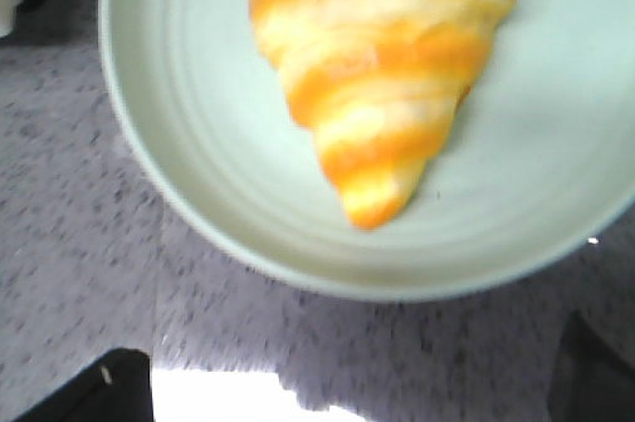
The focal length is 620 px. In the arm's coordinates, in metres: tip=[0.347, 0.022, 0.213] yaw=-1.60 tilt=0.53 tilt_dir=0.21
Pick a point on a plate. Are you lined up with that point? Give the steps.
Plate: at (582, 103)
Where the gripper would land: (390, 355)
Gap right in the picture: about 0.068 m
Gap up in the picture: about 0.083 m
Picture right, in the arm's axes = (cos(yaw), sin(yaw)) = (cos(-1.60), sin(-1.60)) = (-0.029, -1.000)
Picture up, in the arm's axes = (-sin(yaw), cos(yaw)) = (1.000, -0.029)
Move = gap right * picture right + gap up * picture up = 0.068 * (-0.029, -1.000) + 0.083 * (1.000, -0.029) = (0.081, -0.070) m
Goal = tip + move = (0.347, 0.022) + (0.081, -0.070) = (0.428, -0.048) m
Length of the move = sqrt(0.081^2 + (-0.070)^2) = 0.107 m
Lined up (within 0.02 m)? 0.107 >= 0.02, so no
